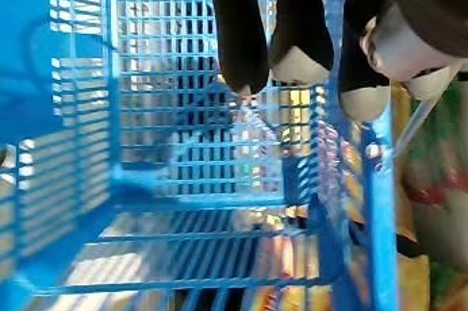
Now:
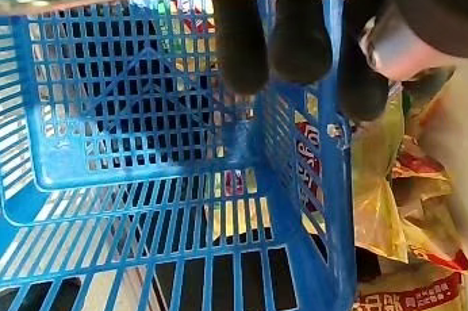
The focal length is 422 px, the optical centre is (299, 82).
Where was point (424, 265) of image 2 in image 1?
out of view
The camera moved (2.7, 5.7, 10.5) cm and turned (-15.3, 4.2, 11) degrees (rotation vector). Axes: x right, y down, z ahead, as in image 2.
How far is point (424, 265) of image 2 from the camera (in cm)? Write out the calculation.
Same point in image 1: out of view, so can't triangulate
Depth ≈ 53.8 cm
